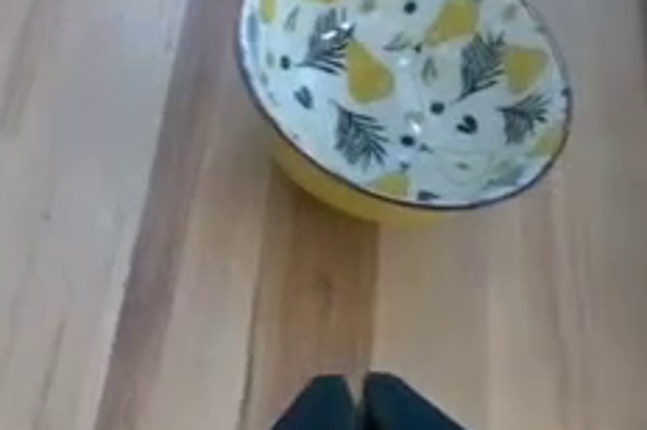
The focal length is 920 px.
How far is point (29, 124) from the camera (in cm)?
32.6
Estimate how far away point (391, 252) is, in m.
0.339
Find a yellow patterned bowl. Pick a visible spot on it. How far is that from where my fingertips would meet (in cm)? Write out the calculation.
Where the fingertips would meet: pixel (368, 415), depth: about 10.9 cm
Yellow patterned bowl: pixel (405, 68), depth: about 35.9 cm
Forward = object depth - fingertip depth = 35.9 - 10.9 = 25.0 cm
Right of the fingertips: about 3.9 cm
Down from the fingertips: about -9.3 cm
Straight-line distance = sqrt(forward^2 + right^2 + down^2) = sqrt(25.0^2 + 3.9^2 + (-9.3)^2) = 27.0 cm
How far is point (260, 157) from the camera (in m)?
0.343
